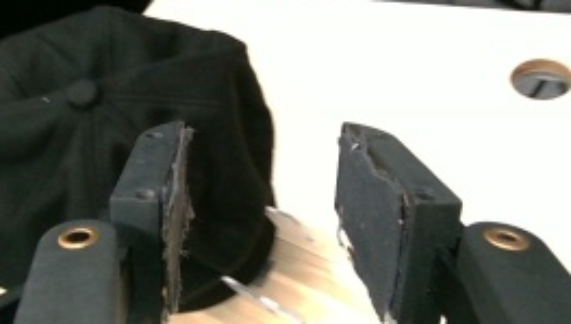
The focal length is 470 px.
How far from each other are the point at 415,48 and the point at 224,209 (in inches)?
11.98

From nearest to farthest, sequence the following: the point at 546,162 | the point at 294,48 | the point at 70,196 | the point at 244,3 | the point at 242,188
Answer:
the point at 70,196 → the point at 242,188 → the point at 546,162 → the point at 294,48 → the point at 244,3

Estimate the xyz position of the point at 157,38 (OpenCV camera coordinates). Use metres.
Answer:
(-0.087, -0.084, 0.306)

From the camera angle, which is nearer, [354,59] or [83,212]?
[83,212]

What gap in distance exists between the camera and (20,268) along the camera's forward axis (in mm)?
265

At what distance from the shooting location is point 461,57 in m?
0.483

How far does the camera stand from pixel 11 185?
25.6 cm

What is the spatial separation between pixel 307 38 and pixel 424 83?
0.154 m

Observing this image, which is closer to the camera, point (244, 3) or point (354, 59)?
point (354, 59)

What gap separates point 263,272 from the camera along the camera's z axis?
422 mm

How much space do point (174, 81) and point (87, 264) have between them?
0.220 metres

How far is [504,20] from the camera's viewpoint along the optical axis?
1.612ft

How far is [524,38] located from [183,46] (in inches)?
13.26

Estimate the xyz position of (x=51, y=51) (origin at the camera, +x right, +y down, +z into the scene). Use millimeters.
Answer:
(-155, -73, 291)

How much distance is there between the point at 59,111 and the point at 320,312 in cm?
25.5

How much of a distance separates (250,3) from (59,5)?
0.831 m

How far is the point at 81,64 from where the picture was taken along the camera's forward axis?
28.7 centimetres

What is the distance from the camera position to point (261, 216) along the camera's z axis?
0.331 metres

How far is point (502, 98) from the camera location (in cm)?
44.7

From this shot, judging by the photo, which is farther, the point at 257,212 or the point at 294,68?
the point at 294,68

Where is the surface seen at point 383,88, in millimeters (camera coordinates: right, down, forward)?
(97, -76, 492)

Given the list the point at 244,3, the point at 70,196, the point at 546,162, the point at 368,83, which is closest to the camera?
the point at 70,196

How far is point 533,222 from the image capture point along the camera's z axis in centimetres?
38.6
